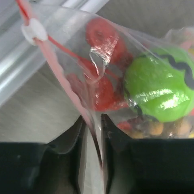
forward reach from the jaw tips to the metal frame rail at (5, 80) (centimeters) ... 6.4
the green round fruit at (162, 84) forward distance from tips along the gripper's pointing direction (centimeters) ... 4.0
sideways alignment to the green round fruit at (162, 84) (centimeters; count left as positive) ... -7.5
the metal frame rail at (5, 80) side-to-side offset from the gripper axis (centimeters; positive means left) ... 11.4
